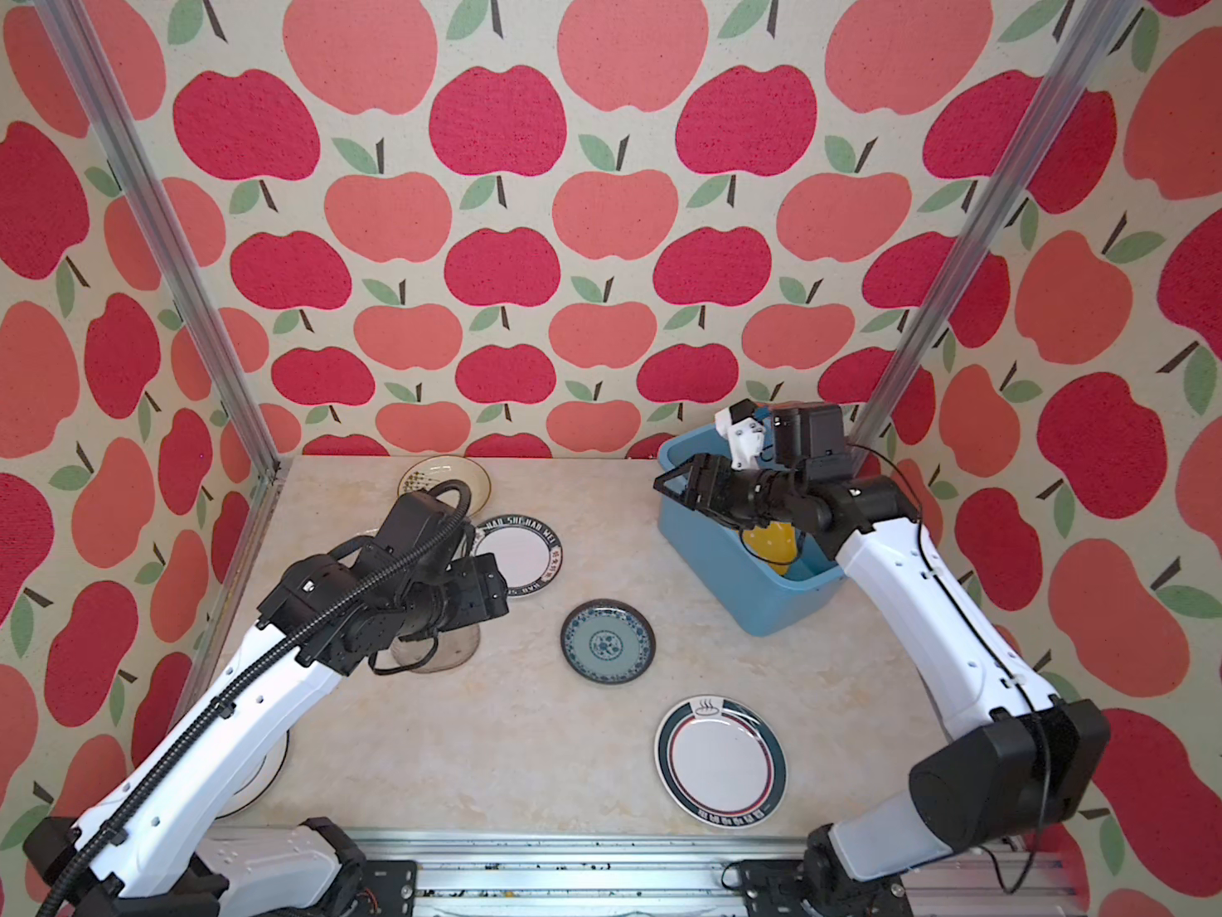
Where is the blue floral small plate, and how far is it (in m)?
(605, 642), 0.976 m
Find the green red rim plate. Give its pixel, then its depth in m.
(721, 761), 0.859 m
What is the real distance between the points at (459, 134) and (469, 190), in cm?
7.2
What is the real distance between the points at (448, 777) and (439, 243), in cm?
79.6
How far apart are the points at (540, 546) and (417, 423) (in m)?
0.355
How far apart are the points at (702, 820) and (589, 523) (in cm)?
53.9
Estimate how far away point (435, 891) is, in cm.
76.7
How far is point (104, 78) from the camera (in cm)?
75.4
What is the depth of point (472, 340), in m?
1.065
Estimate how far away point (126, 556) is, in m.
0.843
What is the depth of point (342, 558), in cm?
50.6
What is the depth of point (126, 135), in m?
0.791
